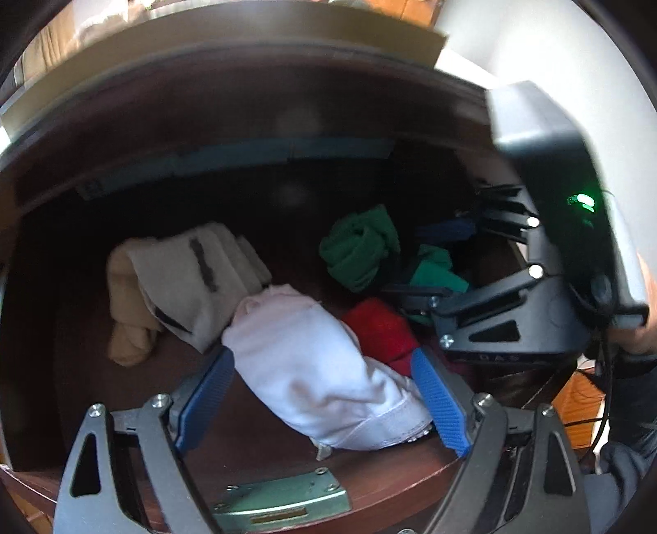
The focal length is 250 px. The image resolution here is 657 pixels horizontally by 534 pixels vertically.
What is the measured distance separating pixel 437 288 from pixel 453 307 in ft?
0.082

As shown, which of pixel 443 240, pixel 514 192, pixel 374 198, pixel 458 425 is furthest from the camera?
pixel 374 198

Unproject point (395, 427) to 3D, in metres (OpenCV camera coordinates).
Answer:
(0.045, 0.089, 0.129)

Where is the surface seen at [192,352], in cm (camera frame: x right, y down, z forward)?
(-9.7, 5.4, 16.6)

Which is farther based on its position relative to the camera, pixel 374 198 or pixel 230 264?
pixel 374 198

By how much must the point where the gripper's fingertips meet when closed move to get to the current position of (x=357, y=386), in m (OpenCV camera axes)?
(0.020, 0.025, 0.002)

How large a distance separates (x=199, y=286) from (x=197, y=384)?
97 millimetres

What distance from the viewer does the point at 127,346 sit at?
14.1cm

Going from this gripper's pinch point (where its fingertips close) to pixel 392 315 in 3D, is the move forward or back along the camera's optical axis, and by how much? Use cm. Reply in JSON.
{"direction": "forward", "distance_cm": 5.3}

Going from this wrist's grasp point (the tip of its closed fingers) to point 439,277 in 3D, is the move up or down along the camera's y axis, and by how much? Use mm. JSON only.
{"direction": "up", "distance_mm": 37}

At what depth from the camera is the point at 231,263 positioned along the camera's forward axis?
0.176 metres

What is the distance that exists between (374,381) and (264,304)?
8.7cm

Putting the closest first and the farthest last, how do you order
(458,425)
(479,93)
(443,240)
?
(458,425) → (479,93) → (443,240)

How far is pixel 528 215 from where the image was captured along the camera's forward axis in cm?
12.9

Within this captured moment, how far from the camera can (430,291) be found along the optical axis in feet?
0.509

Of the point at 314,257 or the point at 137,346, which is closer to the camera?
the point at 137,346

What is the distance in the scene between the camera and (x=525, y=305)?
0.095 m

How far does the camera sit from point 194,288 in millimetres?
155

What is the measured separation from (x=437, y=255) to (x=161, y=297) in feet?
0.717

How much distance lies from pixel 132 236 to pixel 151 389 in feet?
0.516

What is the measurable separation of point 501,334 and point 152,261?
0.210 meters

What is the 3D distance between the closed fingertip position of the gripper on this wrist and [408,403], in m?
0.066

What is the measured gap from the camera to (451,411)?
0.067m

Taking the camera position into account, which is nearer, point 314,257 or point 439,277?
point 439,277

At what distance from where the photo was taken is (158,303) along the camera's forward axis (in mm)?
137

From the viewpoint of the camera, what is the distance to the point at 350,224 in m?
0.208

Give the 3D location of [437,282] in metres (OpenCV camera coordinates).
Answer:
(0.084, 0.002, 0.168)
